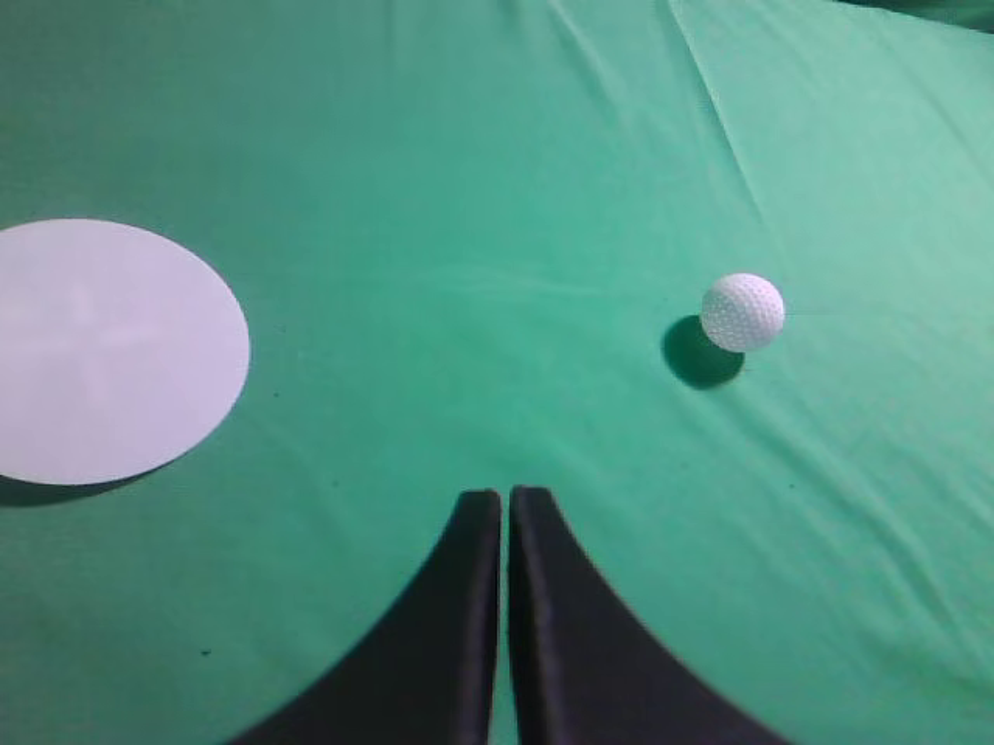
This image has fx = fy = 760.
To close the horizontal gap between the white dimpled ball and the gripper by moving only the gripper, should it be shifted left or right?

right

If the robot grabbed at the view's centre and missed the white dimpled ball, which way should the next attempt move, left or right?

right

